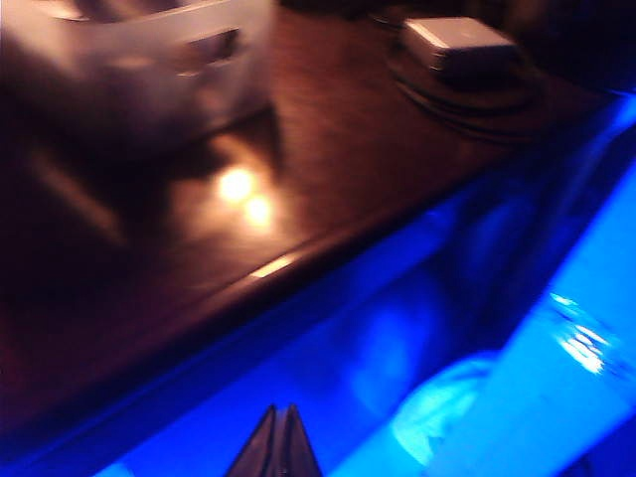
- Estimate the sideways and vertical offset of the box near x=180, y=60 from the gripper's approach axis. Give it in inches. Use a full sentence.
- Aligning the claw with the box near x=180, y=60 in the end effector's frame takes 3.3in to the left and 1.2in up.
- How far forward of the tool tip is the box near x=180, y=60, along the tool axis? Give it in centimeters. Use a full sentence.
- Along the tool axis, the box near x=180, y=60 sits beyond the tool tip by 22.7cm.
